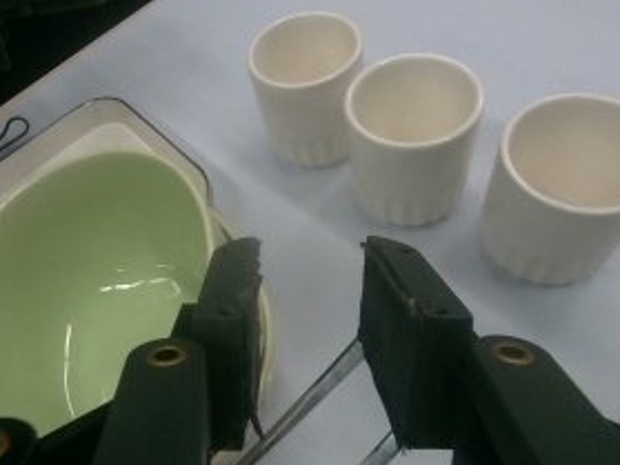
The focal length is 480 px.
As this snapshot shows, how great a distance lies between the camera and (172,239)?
0.197 metres

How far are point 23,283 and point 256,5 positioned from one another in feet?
1.030

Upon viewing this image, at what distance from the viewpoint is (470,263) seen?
0.256 meters

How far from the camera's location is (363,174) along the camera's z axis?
0.249m

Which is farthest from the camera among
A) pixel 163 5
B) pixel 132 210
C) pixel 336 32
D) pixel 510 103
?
pixel 163 5

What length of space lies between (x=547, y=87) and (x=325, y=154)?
0.147 metres

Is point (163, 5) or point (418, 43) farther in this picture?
point (163, 5)

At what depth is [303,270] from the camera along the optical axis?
0.267 m

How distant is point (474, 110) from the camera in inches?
8.92

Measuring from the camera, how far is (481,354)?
0.229 ft

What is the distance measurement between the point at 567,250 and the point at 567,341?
47 mm

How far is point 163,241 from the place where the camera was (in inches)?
7.89

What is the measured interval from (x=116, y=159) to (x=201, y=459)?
5.75 inches

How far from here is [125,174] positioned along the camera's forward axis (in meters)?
0.177

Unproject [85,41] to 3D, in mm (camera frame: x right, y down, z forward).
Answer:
(-221, -188, 460)

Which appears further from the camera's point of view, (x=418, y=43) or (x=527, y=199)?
(x=418, y=43)

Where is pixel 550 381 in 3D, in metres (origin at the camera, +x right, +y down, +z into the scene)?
(0.031, 0.019, 0.065)

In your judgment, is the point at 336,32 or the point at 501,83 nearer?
the point at 336,32

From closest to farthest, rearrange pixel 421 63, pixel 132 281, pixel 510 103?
pixel 132 281 → pixel 421 63 → pixel 510 103

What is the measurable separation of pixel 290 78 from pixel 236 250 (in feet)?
0.708

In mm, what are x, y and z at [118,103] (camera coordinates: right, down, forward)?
(-135, -91, 332)

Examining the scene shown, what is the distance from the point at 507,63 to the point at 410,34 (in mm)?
72

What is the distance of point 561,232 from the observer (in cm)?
20.3
